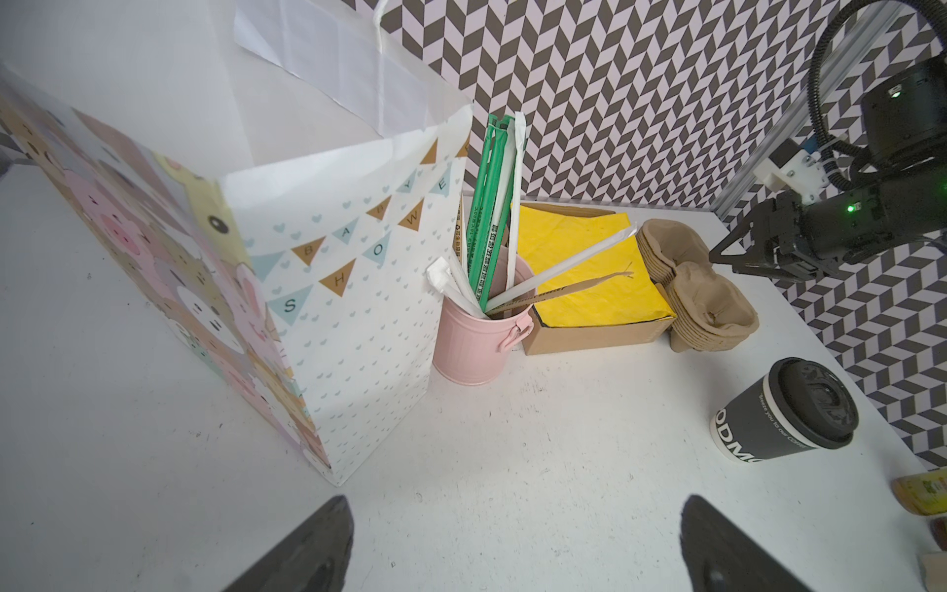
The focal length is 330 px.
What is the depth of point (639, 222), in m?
0.689
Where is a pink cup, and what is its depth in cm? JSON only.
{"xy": [475, 342], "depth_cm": 31.6}
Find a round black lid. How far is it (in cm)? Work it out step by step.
Pixel: (817, 397)
Opposite edges: (791, 409), (849, 393)
Size in the image = √((849 − 791)² + (409 − 393)²) = 60 px
Physical size ≈ 6.3 cm
Depth = focal length × physical size ÷ size in the image = 330 × 6.3 ÷ 60 = 34.6 cm
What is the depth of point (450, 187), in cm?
17.5
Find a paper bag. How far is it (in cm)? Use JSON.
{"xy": [281, 255], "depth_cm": 10.8}
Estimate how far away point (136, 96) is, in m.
0.204
